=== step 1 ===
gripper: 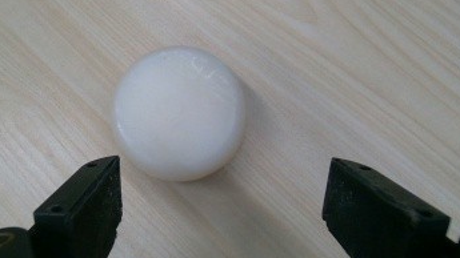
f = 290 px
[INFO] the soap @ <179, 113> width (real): 6.1 centimeters
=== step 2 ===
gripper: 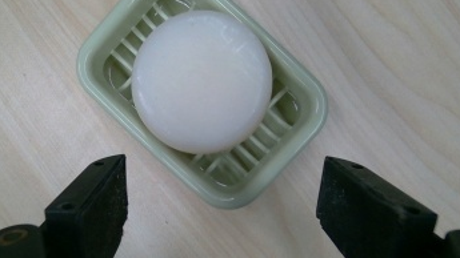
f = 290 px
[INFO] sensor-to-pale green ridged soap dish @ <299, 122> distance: 15.1 centimeters
